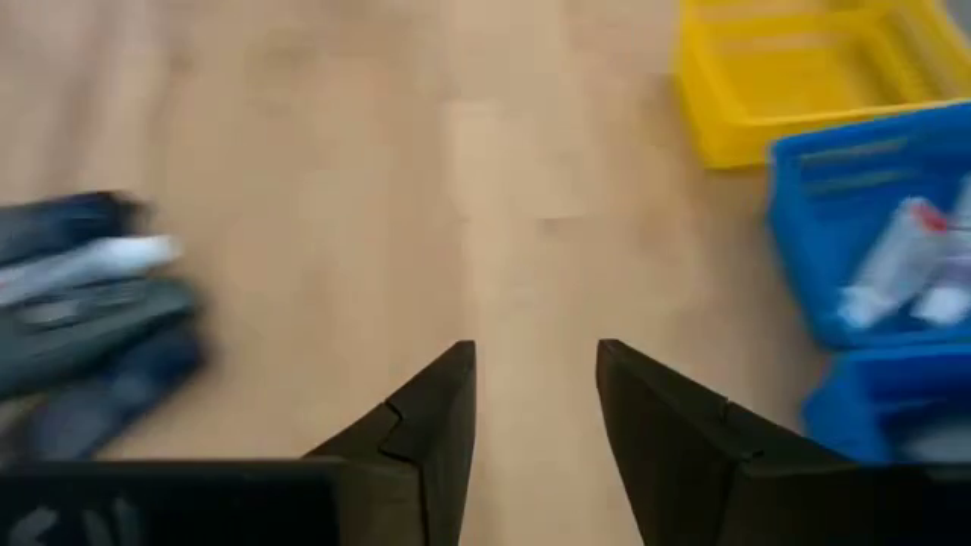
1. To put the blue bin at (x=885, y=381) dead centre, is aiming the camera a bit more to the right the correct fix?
yes
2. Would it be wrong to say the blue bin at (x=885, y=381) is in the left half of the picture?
yes
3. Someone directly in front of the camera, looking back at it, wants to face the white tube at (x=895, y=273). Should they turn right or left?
left
